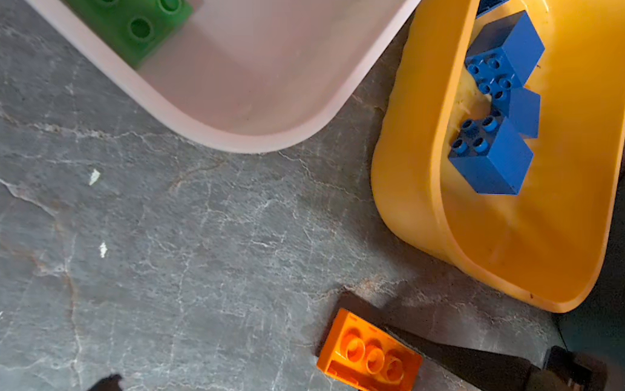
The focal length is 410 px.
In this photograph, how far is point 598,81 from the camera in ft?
0.95

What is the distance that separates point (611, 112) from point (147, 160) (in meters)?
0.30

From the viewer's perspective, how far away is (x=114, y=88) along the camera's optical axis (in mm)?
179

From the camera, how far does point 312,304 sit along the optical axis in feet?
0.76

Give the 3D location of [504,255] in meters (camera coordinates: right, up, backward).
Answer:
(0.140, -0.040, -0.297)

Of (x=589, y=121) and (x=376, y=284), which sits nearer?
(x=376, y=284)

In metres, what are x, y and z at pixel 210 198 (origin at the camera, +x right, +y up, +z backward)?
(-0.049, -0.001, -0.201)

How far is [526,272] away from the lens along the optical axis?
10.87 inches

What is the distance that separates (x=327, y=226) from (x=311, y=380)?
79 mm

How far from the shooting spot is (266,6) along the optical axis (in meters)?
0.21

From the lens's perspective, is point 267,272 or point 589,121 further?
point 589,121

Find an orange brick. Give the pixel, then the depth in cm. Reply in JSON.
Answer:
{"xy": [369, 360], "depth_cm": 23.9}

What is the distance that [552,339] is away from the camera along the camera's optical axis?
0.35m

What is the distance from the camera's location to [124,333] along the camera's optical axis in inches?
7.32

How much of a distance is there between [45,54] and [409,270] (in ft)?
0.73

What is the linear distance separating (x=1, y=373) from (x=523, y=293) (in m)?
0.24

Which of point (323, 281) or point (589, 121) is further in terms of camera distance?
point (589, 121)

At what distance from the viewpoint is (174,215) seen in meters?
0.19
